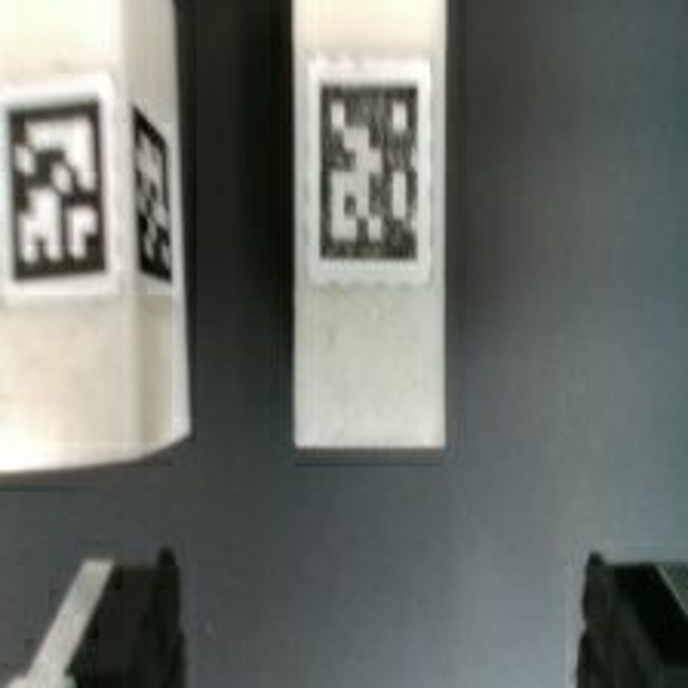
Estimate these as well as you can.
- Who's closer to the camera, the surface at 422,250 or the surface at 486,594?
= surface at 422,250
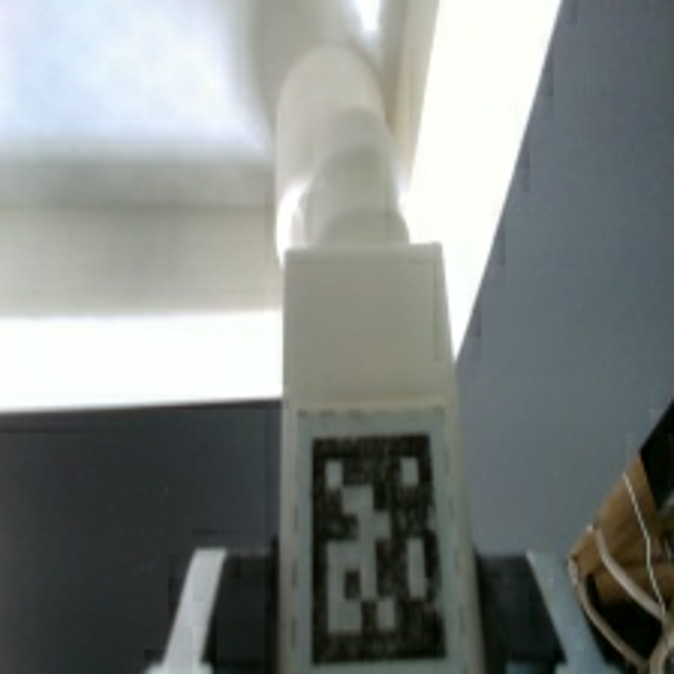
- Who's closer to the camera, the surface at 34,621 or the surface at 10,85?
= surface at 10,85
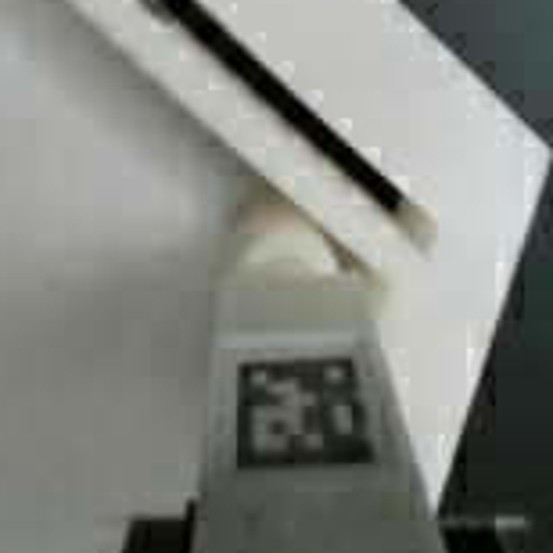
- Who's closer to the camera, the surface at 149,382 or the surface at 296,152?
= surface at 296,152
